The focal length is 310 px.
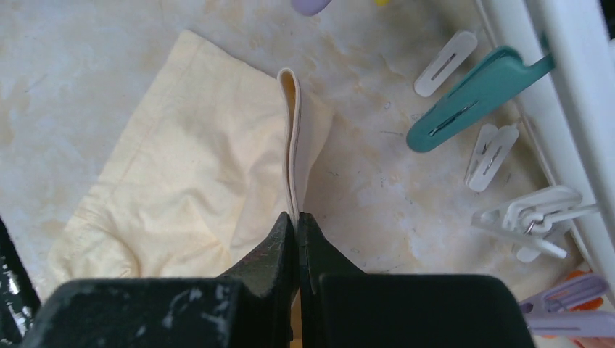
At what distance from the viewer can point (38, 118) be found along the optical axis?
22.3 centimetres

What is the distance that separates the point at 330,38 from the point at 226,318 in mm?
246

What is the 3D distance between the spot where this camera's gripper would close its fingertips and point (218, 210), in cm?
10.3

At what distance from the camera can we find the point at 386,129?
246 mm

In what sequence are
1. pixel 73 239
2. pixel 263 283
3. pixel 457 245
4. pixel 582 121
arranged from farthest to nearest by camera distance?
pixel 457 245
pixel 73 239
pixel 582 121
pixel 263 283

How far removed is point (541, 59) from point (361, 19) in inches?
6.69

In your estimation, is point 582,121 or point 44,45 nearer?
point 582,121

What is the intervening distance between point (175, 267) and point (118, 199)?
0.064m

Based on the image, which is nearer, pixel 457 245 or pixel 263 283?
pixel 263 283

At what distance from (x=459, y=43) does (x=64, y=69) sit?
0.304m

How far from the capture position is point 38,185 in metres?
0.222

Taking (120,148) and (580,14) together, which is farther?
(120,148)

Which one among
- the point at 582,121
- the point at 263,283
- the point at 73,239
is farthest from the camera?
the point at 73,239

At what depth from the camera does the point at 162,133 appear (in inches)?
9.05

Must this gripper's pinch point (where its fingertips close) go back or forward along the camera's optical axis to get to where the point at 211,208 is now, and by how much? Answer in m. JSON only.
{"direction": "forward", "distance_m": 0.082}

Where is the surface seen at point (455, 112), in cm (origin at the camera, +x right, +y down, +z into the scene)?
(6.1, -2.7, 12.9)

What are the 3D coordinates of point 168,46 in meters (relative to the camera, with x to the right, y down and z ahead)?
(-0.104, -0.097, 0.233)

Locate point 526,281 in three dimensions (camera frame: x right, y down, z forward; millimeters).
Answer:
(178, 86, 253)

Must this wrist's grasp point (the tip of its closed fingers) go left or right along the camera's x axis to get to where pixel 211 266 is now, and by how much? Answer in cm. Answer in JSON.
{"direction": "left", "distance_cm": 6.6}

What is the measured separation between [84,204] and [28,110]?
0.080 meters

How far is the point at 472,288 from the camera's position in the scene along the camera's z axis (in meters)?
0.034

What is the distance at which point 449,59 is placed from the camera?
0.252 m

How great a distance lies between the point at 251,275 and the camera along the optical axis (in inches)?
3.05

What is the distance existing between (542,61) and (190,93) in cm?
21.2

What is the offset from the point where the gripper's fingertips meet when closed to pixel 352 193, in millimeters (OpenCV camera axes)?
(38, -7, 93)

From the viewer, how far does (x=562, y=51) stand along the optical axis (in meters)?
0.096

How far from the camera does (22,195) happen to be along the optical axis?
221mm
